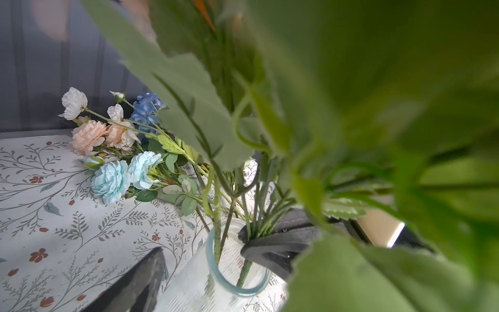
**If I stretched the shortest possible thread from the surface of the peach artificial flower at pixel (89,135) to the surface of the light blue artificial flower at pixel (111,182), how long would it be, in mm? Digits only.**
59

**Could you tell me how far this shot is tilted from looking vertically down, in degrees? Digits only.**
63

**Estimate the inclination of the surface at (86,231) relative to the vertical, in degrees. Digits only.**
90

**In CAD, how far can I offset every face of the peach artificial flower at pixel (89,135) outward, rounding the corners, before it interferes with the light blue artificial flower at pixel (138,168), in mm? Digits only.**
84

